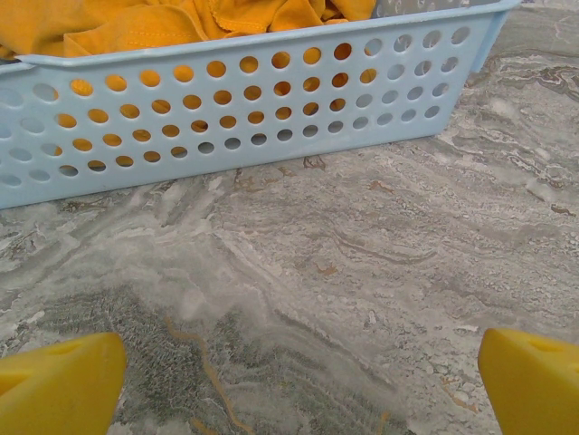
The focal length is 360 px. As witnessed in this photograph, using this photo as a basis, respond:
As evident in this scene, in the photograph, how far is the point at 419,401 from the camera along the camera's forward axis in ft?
0.450

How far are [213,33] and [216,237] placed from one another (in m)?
0.125

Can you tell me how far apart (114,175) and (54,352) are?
0.467 ft

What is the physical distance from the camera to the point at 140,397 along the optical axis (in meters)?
0.143

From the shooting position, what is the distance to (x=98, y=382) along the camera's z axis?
3.28 inches

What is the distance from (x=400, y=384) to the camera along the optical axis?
0.141 meters

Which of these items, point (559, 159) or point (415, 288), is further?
point (559, 159)

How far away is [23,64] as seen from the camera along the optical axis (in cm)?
13.8

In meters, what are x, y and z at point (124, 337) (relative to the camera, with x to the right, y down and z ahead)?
(-0.076, 0.053, 0.158)

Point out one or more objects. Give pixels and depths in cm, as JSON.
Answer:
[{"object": "t-shirt", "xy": [154, 23], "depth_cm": 19.3}]

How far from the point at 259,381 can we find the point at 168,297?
59 mm

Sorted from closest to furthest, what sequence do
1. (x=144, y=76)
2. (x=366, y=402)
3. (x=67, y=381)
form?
(x=67, y=381), (x=366, y=402), (x=144, y=76)

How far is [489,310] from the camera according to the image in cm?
15.8

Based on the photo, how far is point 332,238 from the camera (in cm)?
18.4

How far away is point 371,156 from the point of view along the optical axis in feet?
0.721

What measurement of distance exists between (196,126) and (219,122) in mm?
14

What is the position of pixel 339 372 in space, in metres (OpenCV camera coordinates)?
(0.019, 0.063, 0.145)

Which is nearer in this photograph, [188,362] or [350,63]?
[188,362]
